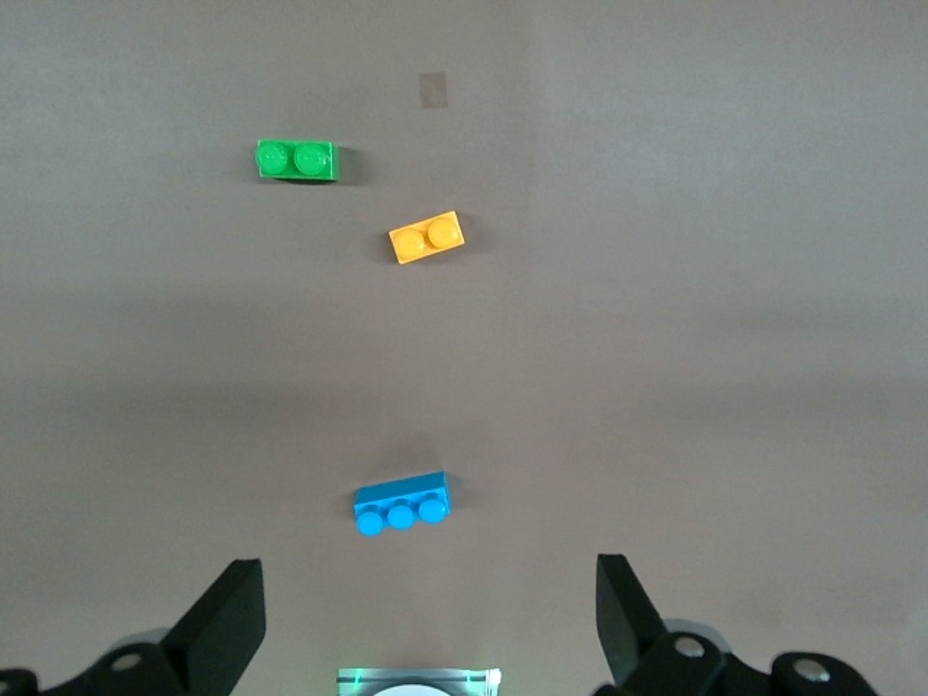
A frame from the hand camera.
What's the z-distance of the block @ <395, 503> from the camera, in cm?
Close to 56.4 centimetres.

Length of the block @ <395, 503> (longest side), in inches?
I make the block @ <395, 503> about 3.7 inches.

